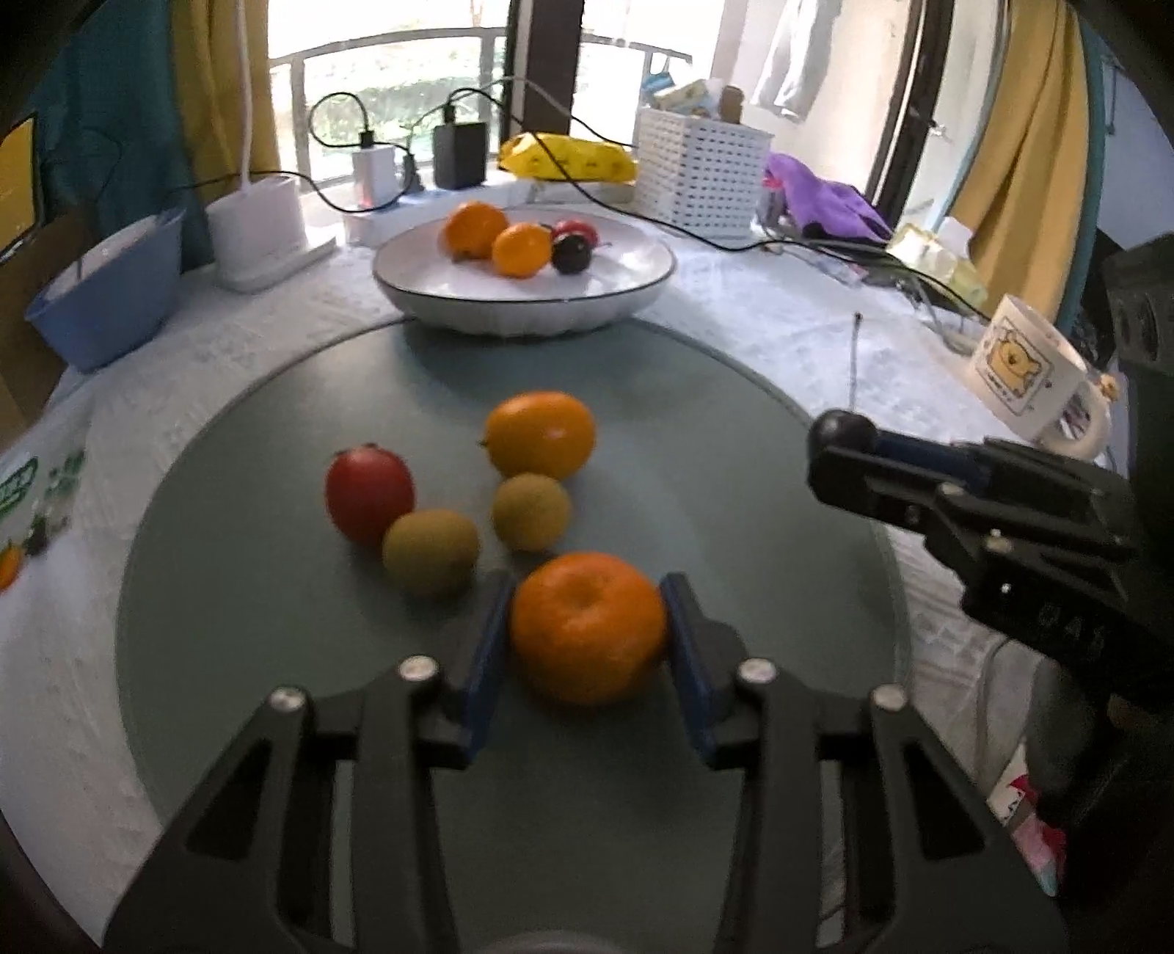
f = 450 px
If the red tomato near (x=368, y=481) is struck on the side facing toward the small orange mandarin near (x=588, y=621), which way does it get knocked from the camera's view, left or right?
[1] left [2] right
[1] left
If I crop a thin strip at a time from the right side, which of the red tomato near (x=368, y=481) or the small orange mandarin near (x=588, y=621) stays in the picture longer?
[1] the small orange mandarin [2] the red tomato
[2] the red tomato
